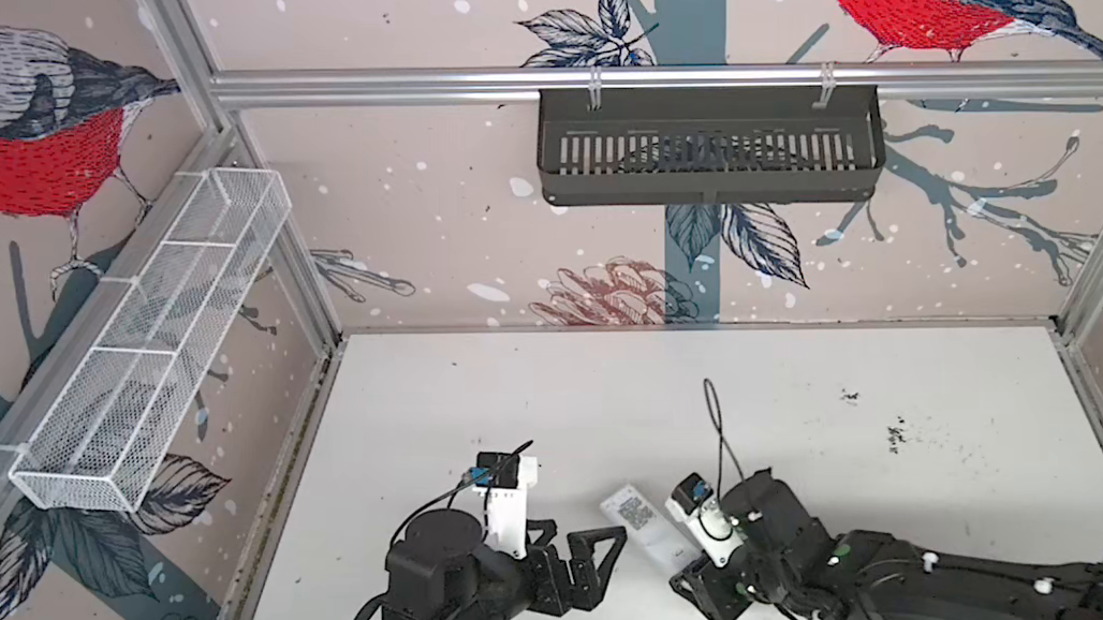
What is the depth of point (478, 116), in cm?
102.9
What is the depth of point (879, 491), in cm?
105.7
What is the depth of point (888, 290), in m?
1.251
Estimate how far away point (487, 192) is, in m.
1.117
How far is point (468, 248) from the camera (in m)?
1.193
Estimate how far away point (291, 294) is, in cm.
120.7
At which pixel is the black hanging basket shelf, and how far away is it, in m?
(597, 147), 0.977 m
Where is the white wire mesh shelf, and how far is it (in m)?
(186, 272), 0.883 m
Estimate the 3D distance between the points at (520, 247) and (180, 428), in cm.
57.7
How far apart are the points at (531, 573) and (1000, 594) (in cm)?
37.6
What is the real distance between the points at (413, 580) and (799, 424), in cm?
69.0
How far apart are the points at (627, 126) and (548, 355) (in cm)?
40.9
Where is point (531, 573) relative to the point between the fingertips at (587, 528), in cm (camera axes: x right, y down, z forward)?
-4.0, 2.4, -9.1
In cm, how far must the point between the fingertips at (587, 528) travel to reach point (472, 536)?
19.4
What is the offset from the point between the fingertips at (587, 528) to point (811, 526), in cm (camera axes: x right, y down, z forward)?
21.0, -1.2, -6.1
